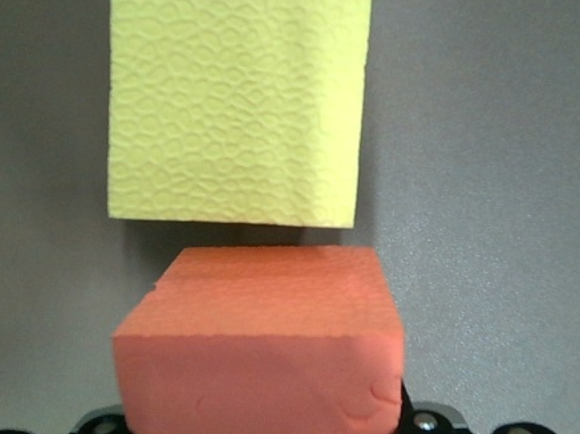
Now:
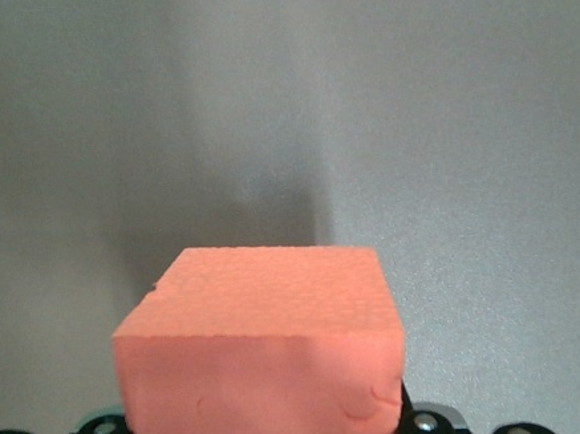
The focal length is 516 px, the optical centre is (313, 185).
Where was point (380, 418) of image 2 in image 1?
moved
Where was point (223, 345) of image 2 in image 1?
moved
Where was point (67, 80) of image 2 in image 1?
out of view
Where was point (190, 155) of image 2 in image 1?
out of view
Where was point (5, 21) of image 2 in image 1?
out of view
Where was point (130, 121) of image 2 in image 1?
out of view
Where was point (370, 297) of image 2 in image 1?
moved
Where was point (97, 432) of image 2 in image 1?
on the gripper
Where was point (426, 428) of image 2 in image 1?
on the gripper
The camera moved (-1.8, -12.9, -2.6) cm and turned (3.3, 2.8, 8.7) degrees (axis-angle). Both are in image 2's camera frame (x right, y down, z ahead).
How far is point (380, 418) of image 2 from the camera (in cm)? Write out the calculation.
In image 1: it moved, so can't triangulate
Depth ~ 11.1 cm
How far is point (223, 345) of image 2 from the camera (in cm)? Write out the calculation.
In image 1: it moved, so can't triangulate
Depth ~ 10.7 cm
